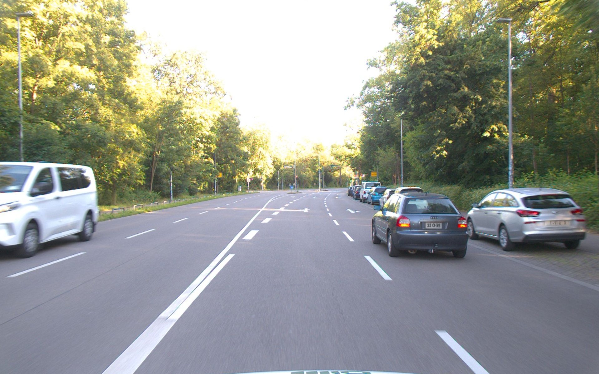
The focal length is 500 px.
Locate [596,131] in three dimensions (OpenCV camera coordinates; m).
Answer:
(15.69, -2.71, 27.02)

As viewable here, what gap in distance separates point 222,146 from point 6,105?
5736 centimetres

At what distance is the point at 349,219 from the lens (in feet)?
76.2

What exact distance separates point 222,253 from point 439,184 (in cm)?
3129

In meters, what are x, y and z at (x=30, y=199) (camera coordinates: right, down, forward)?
(-5.83, 0.31, 10.71)

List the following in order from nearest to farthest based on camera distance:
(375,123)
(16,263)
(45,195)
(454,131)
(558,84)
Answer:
1. (16,263)
2. (45,195)
3. (454,131)
4. (558,84)
5. (375,123)

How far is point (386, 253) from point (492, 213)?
144 inches

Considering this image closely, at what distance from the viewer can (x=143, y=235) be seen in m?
14.8

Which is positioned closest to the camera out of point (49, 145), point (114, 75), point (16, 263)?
point (16, 263)

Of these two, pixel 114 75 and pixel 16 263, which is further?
pixel 114 75

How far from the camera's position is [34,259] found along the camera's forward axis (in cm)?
994

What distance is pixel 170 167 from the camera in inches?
1799

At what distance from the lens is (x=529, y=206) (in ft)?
38.7

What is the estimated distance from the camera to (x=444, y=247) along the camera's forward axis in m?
10.1

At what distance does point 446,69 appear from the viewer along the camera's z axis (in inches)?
1048

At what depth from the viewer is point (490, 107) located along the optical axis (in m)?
29.6

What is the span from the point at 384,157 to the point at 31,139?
151ft

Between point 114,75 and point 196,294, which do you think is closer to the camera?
point 196,294

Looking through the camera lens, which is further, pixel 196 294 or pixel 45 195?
pixel 45 195

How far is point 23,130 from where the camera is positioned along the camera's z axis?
21709mm

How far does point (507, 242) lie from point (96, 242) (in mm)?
10456

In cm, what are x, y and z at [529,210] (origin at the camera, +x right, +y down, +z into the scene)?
(526, 58, 1176)

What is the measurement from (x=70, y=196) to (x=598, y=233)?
48.5 feet
